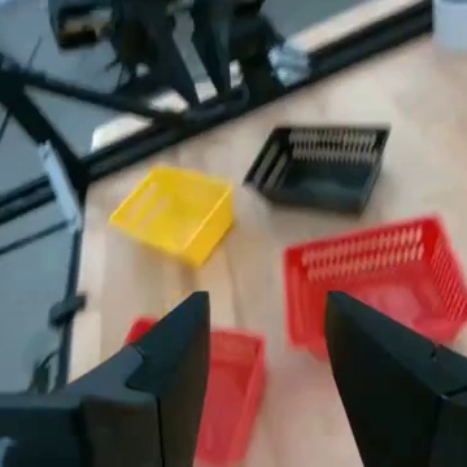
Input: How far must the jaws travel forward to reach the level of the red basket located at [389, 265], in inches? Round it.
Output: 12 inches.
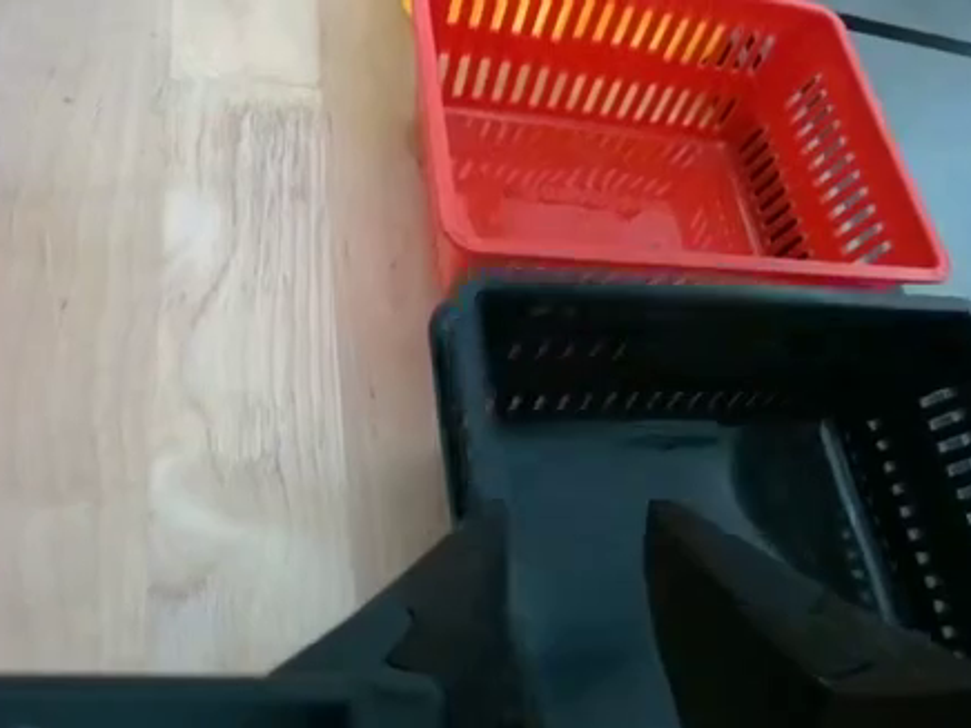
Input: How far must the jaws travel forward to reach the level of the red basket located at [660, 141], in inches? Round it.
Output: 8 inches.
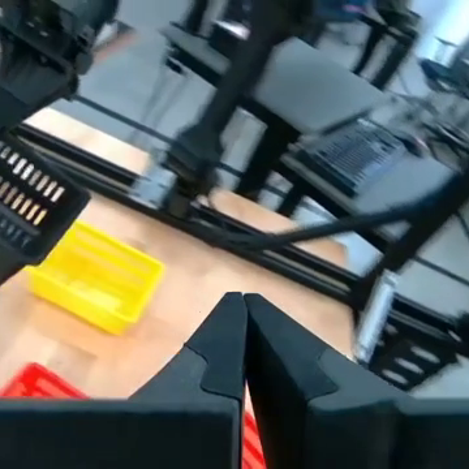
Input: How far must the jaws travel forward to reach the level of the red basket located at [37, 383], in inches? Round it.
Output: 10 inches.
